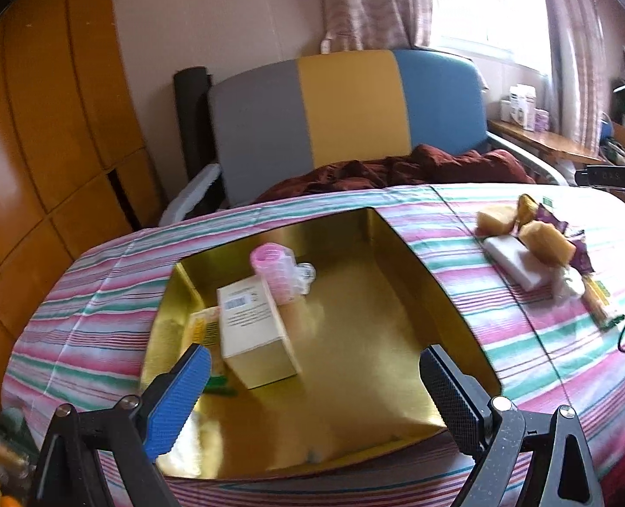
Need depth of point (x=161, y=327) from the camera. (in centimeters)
24.8cm
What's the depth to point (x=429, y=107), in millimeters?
865mm
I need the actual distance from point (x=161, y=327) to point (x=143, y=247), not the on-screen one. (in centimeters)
36.0cm
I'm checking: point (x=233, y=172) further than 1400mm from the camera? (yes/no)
No
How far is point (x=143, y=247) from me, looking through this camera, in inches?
20.3in
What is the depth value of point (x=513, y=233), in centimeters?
34.4cm
